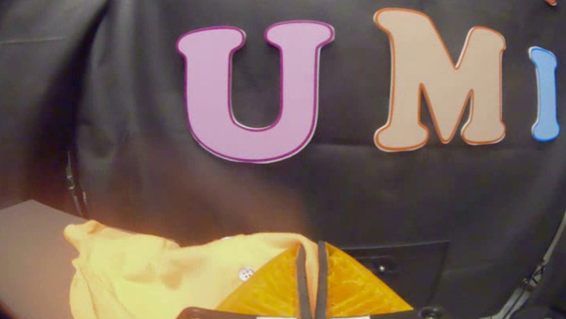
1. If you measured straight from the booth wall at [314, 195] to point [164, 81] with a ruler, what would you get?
39.7 centimetres
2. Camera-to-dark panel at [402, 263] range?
29.9 centimetres
